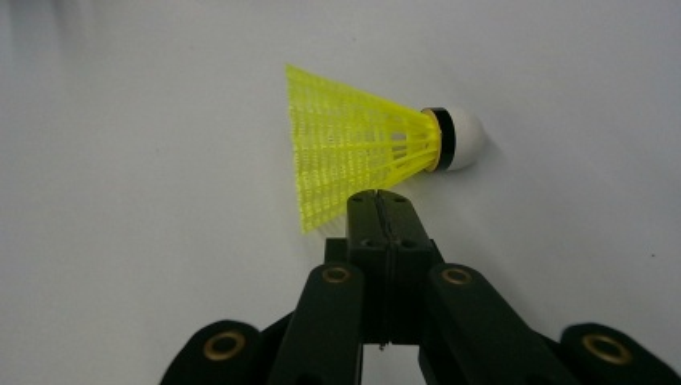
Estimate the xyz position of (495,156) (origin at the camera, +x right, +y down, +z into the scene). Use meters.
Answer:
(0.069, -0.016, 0.155)

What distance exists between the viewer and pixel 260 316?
0.147 metres

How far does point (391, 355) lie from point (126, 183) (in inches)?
6.35

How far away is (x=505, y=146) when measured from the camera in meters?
0.156

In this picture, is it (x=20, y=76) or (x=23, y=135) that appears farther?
(x=20, y=76)

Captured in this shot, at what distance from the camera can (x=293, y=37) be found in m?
0.207

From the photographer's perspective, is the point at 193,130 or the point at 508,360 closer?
the point at 508,360

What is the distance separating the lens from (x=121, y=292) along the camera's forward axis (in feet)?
0.539

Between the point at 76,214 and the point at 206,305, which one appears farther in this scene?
the point at 76,214

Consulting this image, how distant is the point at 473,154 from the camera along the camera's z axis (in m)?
0.145

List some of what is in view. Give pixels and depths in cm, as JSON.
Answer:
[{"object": "shuttlecock", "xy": [370, 149], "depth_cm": 13.2}]

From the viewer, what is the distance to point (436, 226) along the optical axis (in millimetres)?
148

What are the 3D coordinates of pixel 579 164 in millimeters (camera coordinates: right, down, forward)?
(101, -12, 146)

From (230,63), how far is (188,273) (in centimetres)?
12.5

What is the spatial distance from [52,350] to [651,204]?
26.3 centimetres

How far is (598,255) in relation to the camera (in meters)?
0.131

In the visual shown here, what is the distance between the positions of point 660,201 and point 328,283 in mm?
144

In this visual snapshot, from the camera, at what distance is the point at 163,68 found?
218mm
